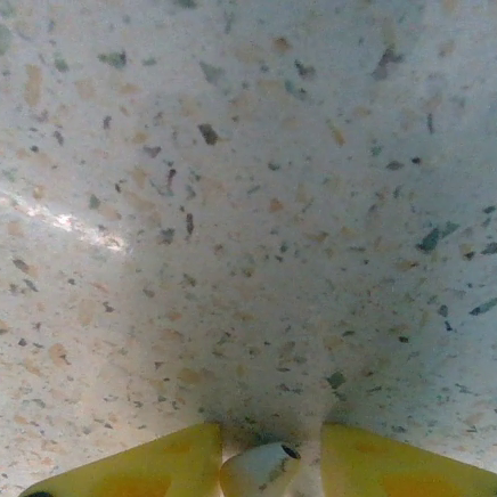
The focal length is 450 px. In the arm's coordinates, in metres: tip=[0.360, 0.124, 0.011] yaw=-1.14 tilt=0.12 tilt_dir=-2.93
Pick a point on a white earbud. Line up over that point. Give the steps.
White earbud: at (261, 489)
Spot straight below the gripper: (271, 443)
Error right in the picture ≈ -0.002 m
Error up in the picture ≈ 0.000 m
Picture right, in the arm's axes = (cos(yaw), sin(yaw)) = (cos(-1.14), sin(-1.14)) = (0.418, -0.909)
Picture up, in the arm's axes = (-sin(yaw), cos(yaw)) = (0.909, 0.418)
Move = error right · picture right + error up · picture up = -0.002 · (0.418, -0.909) + 0.000 · (0.909, 0.418) = (-0.001, 0.002) m
Target = tip + move = (0.360, 0.124) + (-0.001, 0.002) = (0.359, 0.126) m
Distance to move = √((-0.001)² + 0.002²) = 0.002 m
Lined up before the move (within 0.02 m)? 0.002 < 0.02, so yes
